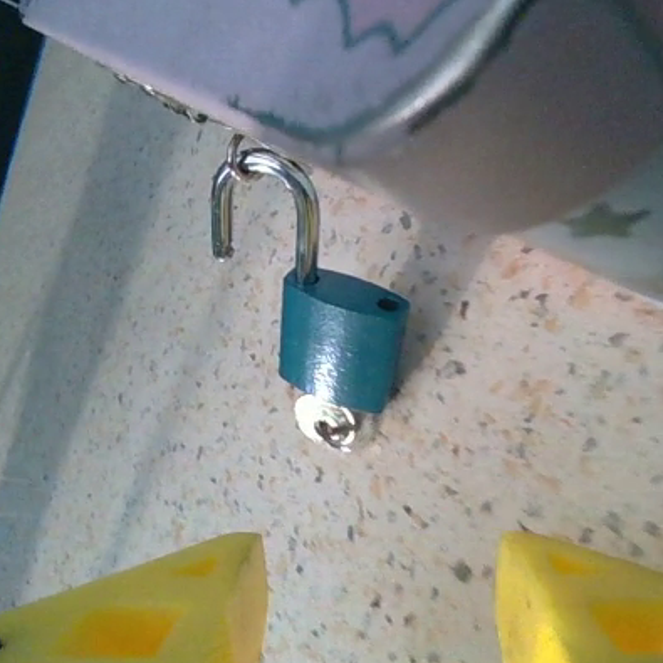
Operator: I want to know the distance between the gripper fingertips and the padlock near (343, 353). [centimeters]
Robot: 4.3cm
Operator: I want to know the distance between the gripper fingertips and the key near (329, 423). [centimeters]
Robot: 5.4cm
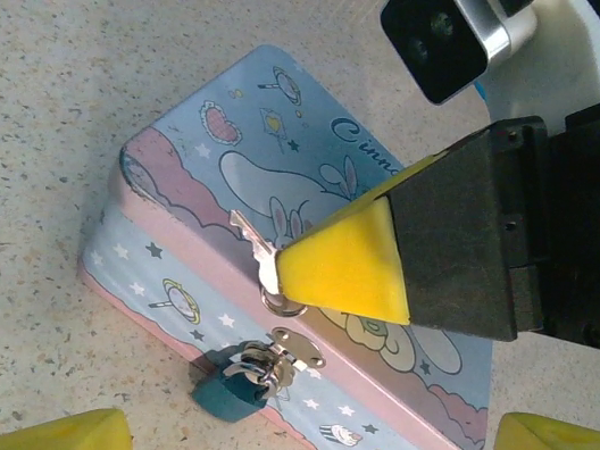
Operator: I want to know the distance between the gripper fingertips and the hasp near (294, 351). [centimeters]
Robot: 6.5cm
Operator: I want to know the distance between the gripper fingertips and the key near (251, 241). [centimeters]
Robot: 6.6cm
